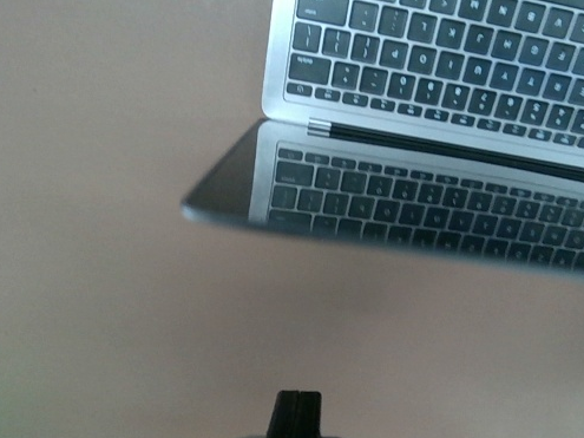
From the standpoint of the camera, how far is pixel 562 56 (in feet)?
0.955

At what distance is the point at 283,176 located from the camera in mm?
270

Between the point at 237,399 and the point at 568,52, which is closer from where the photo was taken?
the point at 568,52

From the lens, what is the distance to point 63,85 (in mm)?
320

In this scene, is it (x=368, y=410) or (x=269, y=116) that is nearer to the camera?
(x=269, y=116)

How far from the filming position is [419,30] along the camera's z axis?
291 mm

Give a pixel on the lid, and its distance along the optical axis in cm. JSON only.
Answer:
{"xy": [453, 211], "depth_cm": 26.3}

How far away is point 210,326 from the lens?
38.1cm

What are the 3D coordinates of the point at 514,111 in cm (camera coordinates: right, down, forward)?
(15.2, -7.3, 30.5)

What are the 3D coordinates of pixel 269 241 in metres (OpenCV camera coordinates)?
(-0.017, 0.018, 0.352)

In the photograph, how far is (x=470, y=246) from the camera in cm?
24.0

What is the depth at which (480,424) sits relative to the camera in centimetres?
40.7

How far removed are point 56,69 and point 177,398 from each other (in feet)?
0.918

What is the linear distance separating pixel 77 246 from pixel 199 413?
0.184 metres

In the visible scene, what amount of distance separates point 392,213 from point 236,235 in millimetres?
139

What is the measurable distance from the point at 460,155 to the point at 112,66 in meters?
0.243

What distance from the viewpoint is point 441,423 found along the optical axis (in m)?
0.408

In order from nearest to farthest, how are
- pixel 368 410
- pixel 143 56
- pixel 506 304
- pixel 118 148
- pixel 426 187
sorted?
pixel 426 187, pixel 143 56, pixel 118 148, pixel 506 304, pixel 368 410
